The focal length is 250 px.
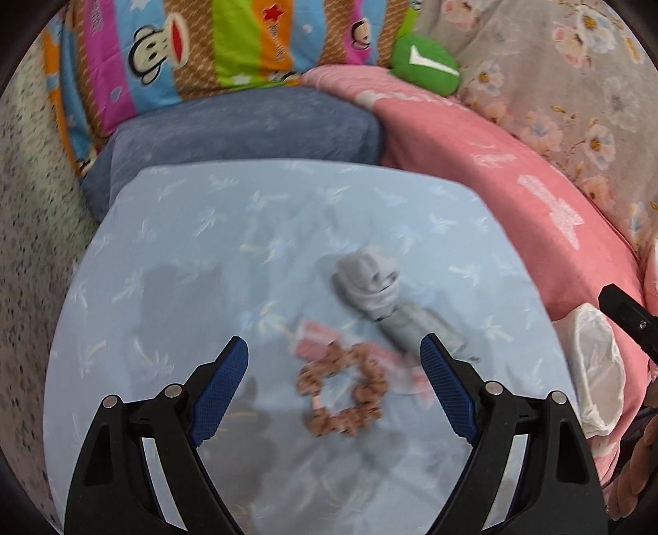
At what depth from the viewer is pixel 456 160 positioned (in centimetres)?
48.7

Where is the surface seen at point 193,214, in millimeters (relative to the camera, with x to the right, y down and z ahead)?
(-184, -71, 287)

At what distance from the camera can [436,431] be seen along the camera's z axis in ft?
0.580

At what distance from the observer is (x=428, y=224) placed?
342 mm

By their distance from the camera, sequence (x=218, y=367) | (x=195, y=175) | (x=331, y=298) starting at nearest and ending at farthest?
(x=218, y=367) < (x=331, y=298) < (x=195, y=175)

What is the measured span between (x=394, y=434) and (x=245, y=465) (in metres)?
0.123

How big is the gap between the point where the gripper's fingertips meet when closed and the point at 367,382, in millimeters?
86

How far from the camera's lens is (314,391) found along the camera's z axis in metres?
0.174

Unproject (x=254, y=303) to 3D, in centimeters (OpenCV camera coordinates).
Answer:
(-7.5, 3.2, 22.9)

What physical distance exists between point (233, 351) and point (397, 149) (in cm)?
68.5

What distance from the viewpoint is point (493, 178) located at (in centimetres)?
43.6

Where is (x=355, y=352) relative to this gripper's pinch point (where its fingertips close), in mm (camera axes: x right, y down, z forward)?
(16, 29, 58)

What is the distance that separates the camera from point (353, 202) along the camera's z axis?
0.339 metres

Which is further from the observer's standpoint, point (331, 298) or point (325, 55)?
point (325, 55)

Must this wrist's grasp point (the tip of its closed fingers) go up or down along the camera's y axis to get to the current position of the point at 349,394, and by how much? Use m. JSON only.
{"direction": "down", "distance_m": 0.069}

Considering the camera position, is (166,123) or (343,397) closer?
(343,397)

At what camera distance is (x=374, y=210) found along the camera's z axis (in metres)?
0.336

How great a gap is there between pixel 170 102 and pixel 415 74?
999 millimetres

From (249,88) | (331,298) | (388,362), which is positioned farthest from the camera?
(249,88)

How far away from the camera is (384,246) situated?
11.80 inches

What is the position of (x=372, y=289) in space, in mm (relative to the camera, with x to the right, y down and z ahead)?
(30, 16, 201)

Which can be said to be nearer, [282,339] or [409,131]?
[282,339]

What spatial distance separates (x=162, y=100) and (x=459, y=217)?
83.7 cm

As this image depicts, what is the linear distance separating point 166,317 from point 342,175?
315mm

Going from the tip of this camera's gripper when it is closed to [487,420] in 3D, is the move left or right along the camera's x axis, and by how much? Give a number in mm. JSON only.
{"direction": "right", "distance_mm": 48}

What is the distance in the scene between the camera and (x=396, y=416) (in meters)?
0.183

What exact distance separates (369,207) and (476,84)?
1071 mm
